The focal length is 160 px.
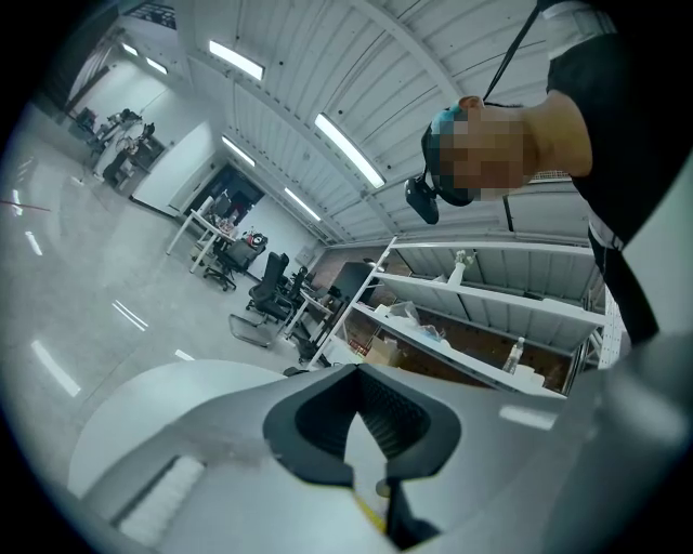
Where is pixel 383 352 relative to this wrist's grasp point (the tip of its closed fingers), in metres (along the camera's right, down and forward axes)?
(0.244, 0.488, 1.052)

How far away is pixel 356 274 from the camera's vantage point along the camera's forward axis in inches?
98.04

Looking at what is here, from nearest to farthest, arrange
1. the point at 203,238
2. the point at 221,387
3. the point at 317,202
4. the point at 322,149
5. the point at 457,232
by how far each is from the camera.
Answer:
the point at 221,387, the point at 457,232, the point at 322,149, the point at 203,238, the point at 317,202

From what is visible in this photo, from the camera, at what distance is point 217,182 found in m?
3.583

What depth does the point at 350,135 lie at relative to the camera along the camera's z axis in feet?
5.894

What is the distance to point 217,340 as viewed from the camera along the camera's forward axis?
1140 millimetres

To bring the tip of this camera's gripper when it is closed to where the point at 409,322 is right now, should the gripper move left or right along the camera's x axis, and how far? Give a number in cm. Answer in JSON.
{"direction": "right", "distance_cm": 47.5}

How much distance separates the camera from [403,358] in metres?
1.138

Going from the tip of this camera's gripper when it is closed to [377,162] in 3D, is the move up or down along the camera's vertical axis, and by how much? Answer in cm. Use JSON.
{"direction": "up", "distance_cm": 171.3}

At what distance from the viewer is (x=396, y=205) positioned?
254.2 cm

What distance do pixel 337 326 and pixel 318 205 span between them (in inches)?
136.01

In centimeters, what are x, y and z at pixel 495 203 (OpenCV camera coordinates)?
(170.4, -90.4, 144.6)

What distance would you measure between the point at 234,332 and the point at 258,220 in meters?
3.923

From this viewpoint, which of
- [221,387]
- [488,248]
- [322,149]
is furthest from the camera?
[322,149]

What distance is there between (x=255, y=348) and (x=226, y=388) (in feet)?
5.155

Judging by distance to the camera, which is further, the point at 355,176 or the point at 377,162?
the point at 355,176

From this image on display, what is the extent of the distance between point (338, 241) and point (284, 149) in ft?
9.254

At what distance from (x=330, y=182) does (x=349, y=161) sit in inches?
32.33

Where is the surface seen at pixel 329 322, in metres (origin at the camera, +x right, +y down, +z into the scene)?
(-0.330, 0.681, 2.558)

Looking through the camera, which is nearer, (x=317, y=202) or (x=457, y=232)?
(x=457, y=232)

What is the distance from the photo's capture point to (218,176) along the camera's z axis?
3.566 meters

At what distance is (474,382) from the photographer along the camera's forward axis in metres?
1.010

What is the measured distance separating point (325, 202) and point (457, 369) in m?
4.030

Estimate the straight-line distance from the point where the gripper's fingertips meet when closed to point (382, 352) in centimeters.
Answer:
119.0

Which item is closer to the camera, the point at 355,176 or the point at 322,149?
the point at 322,149

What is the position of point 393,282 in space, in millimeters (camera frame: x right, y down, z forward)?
(434, 25, 1614)

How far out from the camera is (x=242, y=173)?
3.869 m
